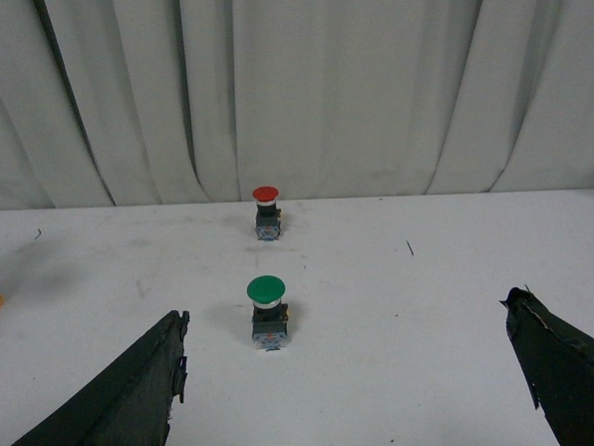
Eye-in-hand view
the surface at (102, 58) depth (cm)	56.3
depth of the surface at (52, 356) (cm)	42.7
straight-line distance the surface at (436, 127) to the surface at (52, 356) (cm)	60.9
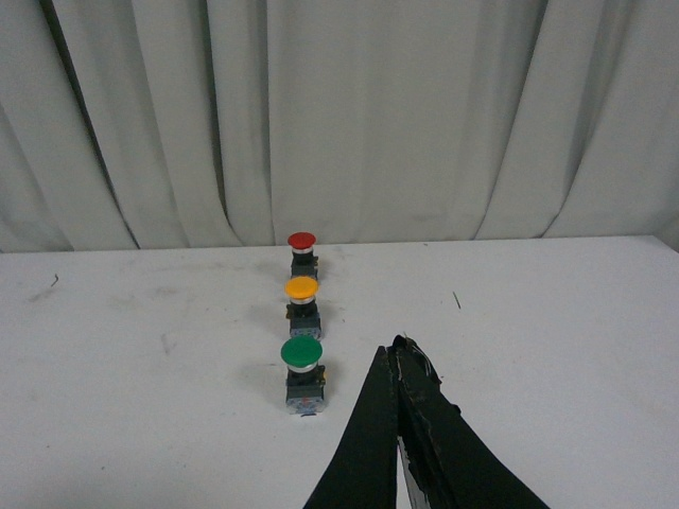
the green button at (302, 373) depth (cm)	39.0
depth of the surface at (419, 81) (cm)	54.9
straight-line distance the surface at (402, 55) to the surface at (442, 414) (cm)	54.2
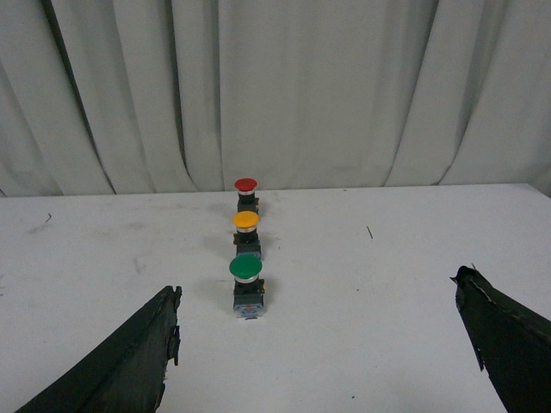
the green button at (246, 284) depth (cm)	40.0
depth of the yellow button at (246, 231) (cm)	48.5
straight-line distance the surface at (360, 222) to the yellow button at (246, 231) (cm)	23.1
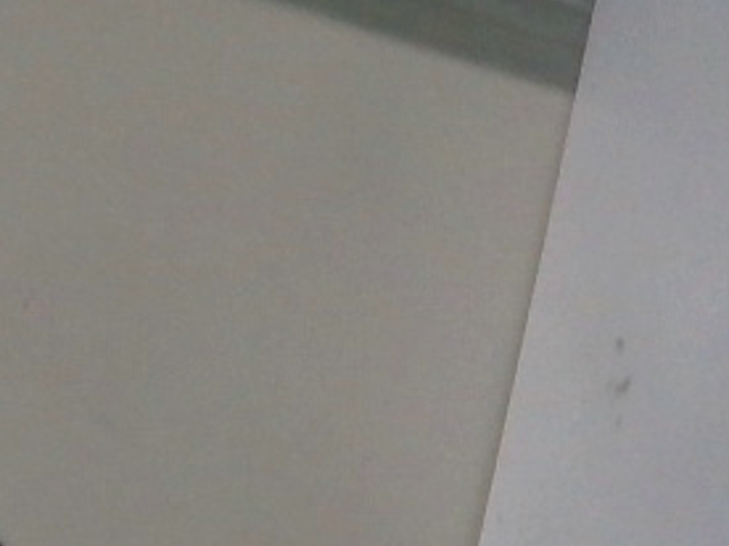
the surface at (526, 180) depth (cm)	82.7
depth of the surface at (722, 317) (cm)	56.5
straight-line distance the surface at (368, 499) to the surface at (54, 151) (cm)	33.8
